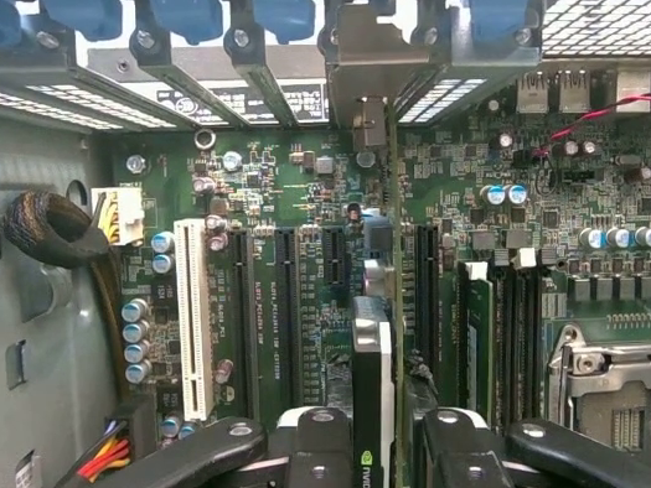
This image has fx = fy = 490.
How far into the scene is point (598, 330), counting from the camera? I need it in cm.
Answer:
Approx. 21.9 cm
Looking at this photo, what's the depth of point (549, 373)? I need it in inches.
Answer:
Approx. 8.7 in
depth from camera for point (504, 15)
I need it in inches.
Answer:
Approx. 3.7 in
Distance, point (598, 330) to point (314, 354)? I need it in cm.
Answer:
Approx. 13.2 cm
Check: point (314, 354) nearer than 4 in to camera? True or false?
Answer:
False
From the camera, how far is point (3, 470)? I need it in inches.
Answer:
Approx. 6.2 in
